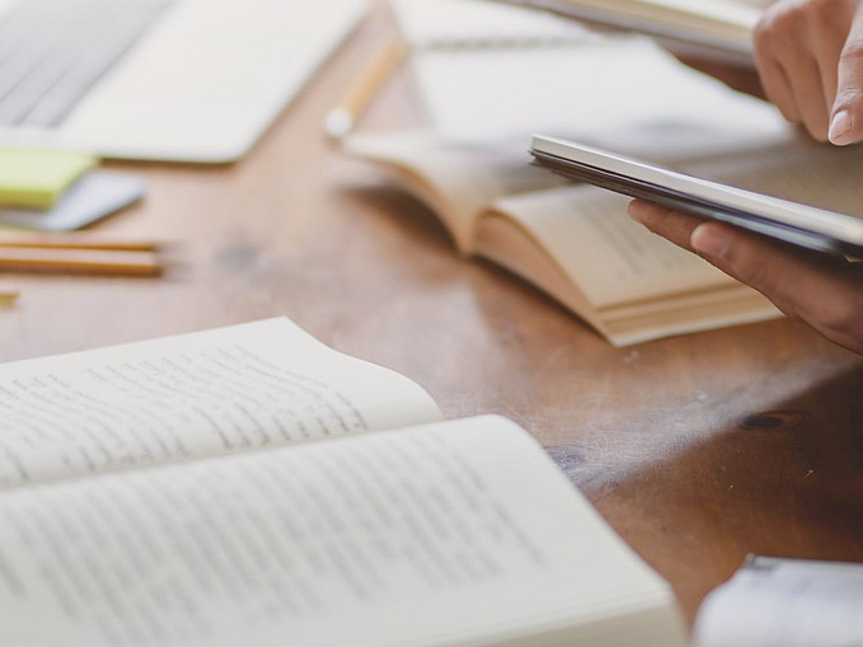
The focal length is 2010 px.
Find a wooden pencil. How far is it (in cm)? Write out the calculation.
Pixel: (365, 87)
Edges: (329, 135), (400, 37)
Apparent size = sqrt((400 - 329)**2 + (135 - 37)**2) = 121 px
Real size ~ 7.9 cm
Distance = focal length * real size / apparent size = 2010 * 7.9 / 121 = 131.2 cm
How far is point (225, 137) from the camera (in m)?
1.235
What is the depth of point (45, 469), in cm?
85.1
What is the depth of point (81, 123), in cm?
124.0
